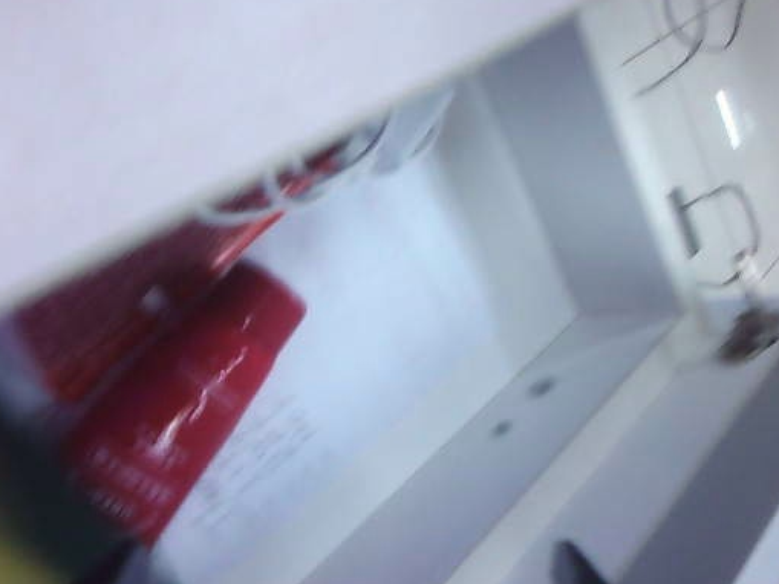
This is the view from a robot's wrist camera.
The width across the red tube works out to 39mm.
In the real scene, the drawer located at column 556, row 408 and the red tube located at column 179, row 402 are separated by 169mm, point to point.
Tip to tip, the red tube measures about 90mm.
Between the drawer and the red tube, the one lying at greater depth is the drawer.
